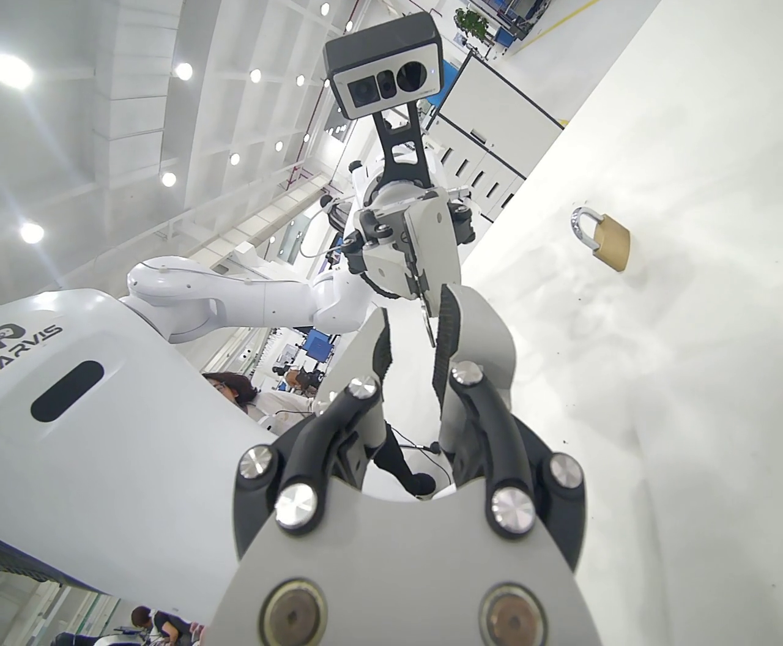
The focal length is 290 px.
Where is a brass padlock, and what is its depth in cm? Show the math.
Position in the image: (605, 237)
Edge pixels: (571, 214), (629, 256)
Size in pixels = sqrt((629 - 571)^2 + (256 - 214)^2) = 72 px
Real size: about 6.3 cm
Distance from the camera = focal length * real size / size in pixels = 290 * 6.3 / 72 = 25.4 cm
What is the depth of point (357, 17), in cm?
523.3
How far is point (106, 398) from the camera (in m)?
0.265
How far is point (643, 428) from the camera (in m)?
0.184
